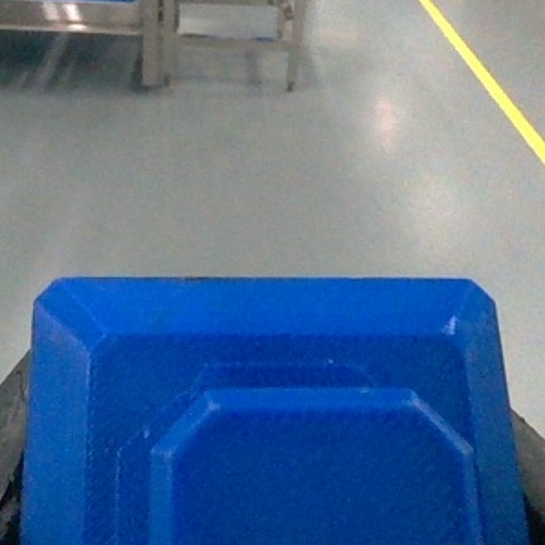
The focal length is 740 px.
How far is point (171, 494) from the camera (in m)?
0.06
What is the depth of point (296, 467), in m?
0.06
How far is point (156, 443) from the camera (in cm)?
6.2
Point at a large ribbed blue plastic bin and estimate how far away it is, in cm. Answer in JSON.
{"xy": [250, 446], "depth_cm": 6.2}
